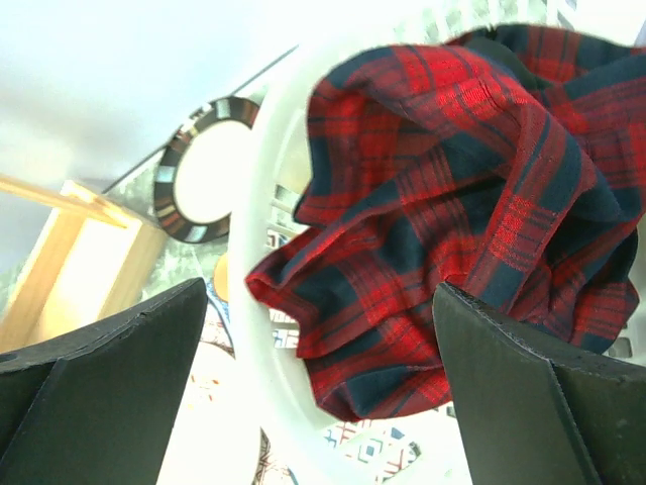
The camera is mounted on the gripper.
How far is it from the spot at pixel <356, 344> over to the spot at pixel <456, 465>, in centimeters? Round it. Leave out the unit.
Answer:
15
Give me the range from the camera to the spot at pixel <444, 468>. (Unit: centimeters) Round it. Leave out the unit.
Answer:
35
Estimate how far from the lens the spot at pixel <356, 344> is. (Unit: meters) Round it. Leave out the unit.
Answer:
0.32
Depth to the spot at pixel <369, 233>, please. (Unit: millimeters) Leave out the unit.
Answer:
287
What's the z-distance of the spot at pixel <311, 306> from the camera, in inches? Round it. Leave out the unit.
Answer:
12
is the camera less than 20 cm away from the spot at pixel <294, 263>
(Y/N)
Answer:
N
